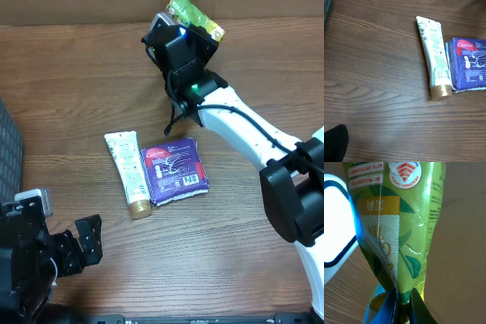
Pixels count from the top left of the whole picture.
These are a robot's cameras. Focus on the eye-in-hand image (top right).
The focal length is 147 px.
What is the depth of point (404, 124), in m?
0.32
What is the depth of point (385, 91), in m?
0.33
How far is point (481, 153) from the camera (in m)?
0.35
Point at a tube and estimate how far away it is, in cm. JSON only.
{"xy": [433, 59], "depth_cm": 33.3}
